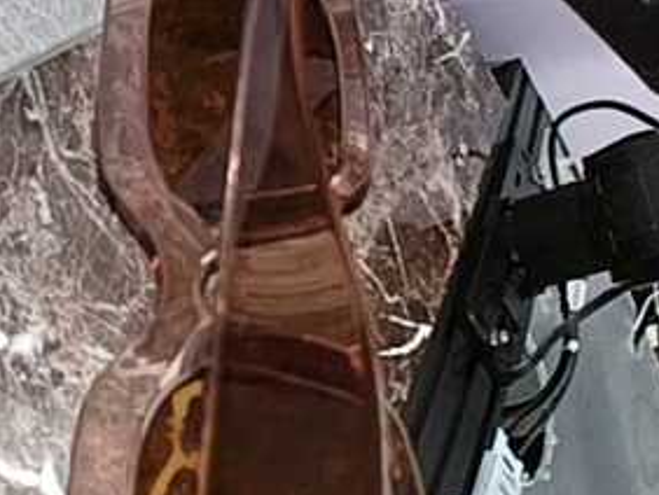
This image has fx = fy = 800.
From where the picture was taken, the point at (643, 225) is about 17.3 inches away.
Relative to the camera, the point at (335, 449) sits at a depth of 3.4 inches.
The range from the camera to the point at (363, 437) is 3.5 inches.
When the point at (174, 152) and the point at (50, 461) are compared by camera distance, the farther is the point at (50, 461).
Seen from the camera, of the point at (484, 440) and the point at (169, 440) the further one is the point at (484, 440).
